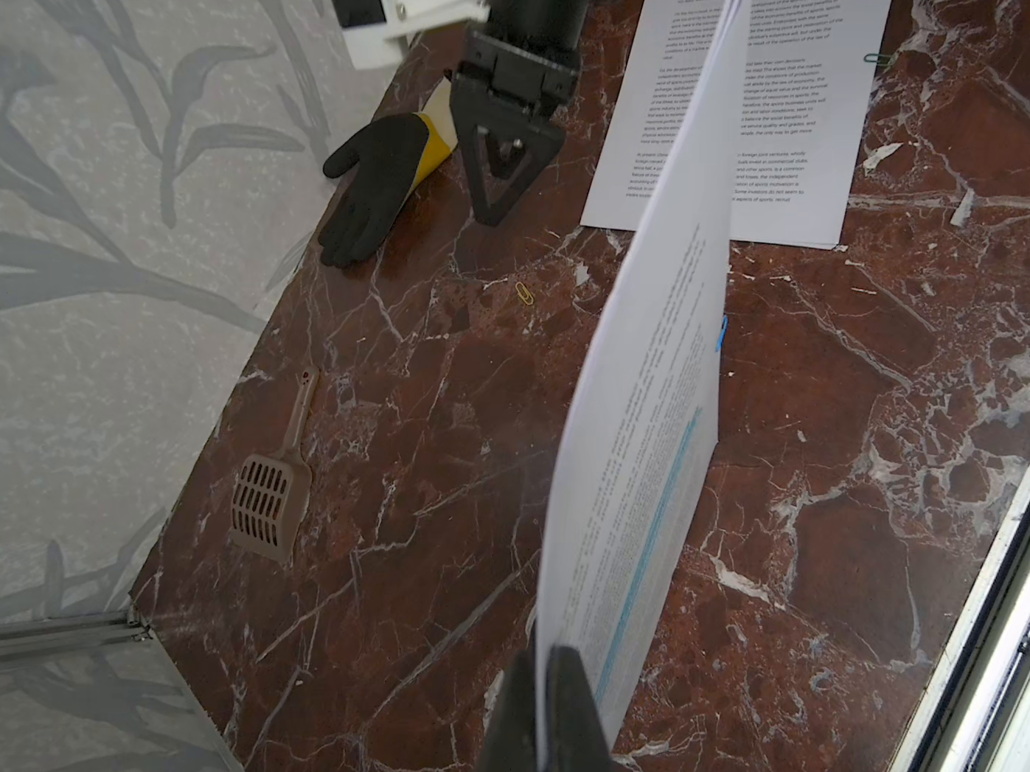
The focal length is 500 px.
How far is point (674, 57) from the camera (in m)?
0.467
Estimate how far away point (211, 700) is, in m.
0.517
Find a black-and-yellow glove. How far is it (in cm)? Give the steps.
Pixel: (399, 147)
Edges: (321, 245), (446, 81)
Span in the image = √((446 - 321)² + (245 - 81)²) = 206 px
Real span ≈ 22.7 cm
Depth = focal length · real span / span in the image = 500 · 22.7 / 206 = 55.1 cm
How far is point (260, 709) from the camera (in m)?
0.488
